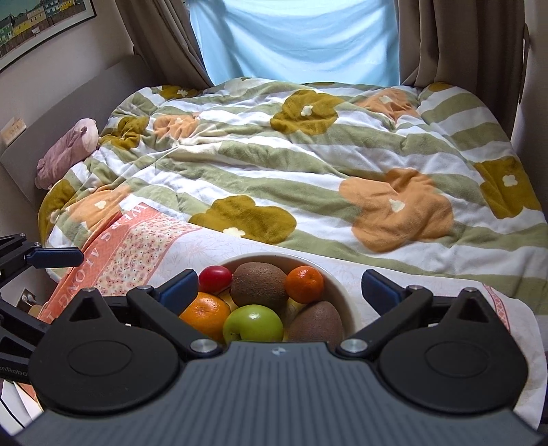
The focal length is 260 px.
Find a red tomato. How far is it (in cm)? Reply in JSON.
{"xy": [215, 278], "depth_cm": 25.6}
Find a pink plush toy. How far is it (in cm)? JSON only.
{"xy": [81, 140], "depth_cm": 85.7}
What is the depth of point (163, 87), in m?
1.286
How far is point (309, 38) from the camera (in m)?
1.121
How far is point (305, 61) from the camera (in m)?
1.217
